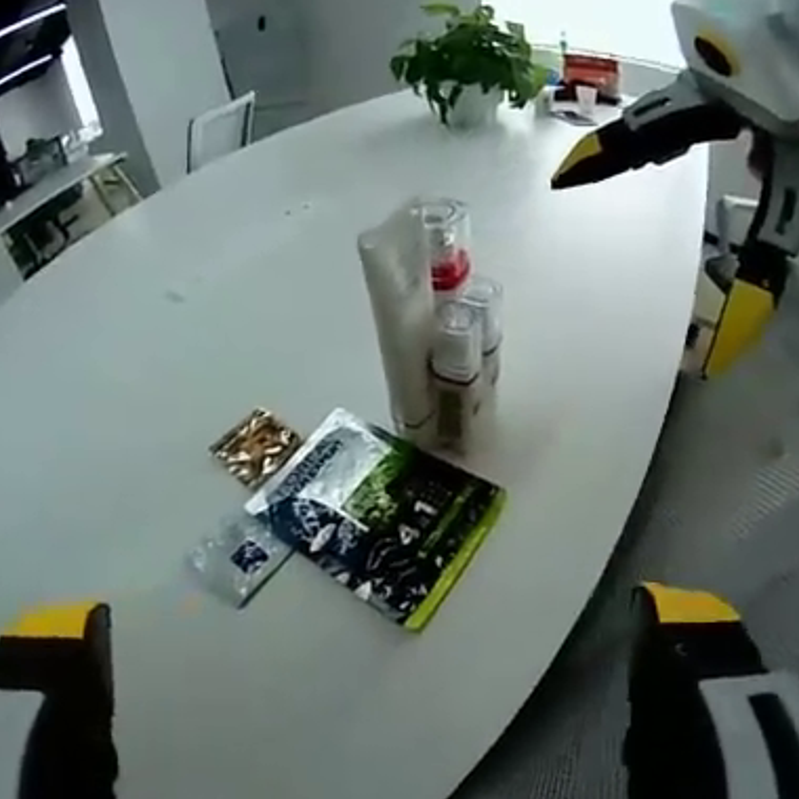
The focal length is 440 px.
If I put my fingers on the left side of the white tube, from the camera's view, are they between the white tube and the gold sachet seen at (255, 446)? yes
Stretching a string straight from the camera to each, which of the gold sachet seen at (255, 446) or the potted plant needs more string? the potted plant
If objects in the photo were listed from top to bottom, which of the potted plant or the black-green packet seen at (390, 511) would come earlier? the potted plant
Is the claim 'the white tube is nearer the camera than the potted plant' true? yes
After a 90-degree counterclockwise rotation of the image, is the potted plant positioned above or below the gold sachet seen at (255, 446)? above
